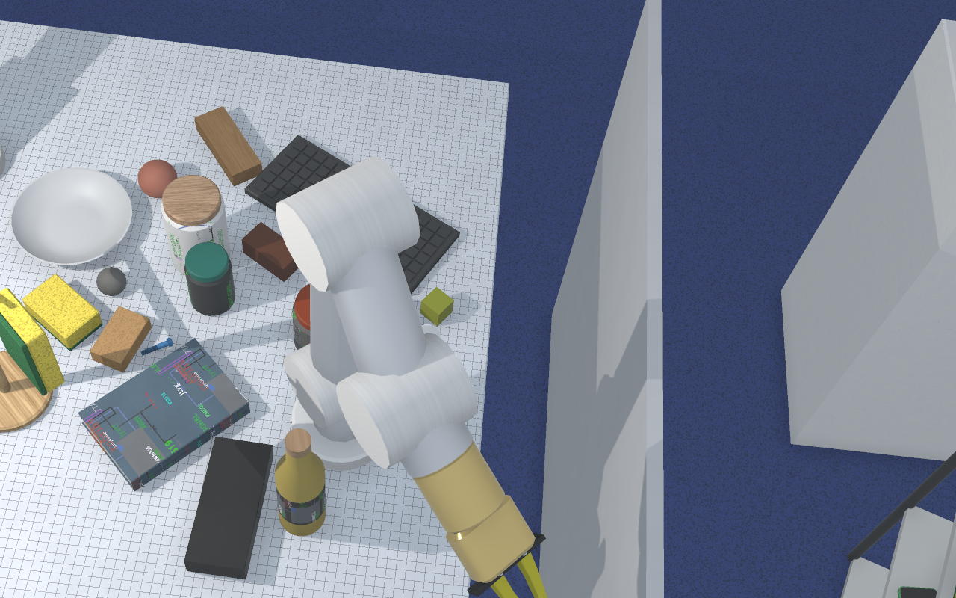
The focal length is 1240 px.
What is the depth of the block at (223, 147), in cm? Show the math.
Actual span ≈ 5.5 cm
Edge pixels: (213, 155), (243, 135)
Apparent span = √((243 - 213)² + (155 - 135)²) = 36 px
Distance = focal length × actual span / apparent span = 1240 × 5.5 / 36 = 189.4 cm
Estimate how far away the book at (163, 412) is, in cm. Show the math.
Actual span ≈ 18.3 cm
Edge pixels: (105, 452), (222, 372)
Apparent span = √((222 - 105)² + (452 - 372)²) = 142 px
Distance = focal length × actual span / apparent span = 1240 × 18.3 / 142 = 159.8 cm
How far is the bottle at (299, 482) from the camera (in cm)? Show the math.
Actual span ≈ 5.8 cm
Edge pixels: (276, 483), (325, 481)
Apparent span = √((325 - 276)² + (483 - 481)²) = 49 px
Distance = focal length × actual span / apparent span = 1240 × 5.8 / 49 = 146.8 cm
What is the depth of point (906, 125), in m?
2.12
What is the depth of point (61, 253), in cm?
176.6
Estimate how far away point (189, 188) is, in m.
1.68
